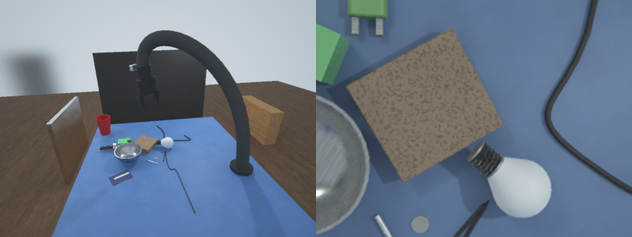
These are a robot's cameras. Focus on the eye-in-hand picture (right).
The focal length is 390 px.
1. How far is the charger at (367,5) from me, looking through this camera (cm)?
about 36.4 cm
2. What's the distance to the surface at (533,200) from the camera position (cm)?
about 34.9 cm
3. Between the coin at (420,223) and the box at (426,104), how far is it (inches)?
about 4.8 in
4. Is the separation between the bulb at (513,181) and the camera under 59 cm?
yes
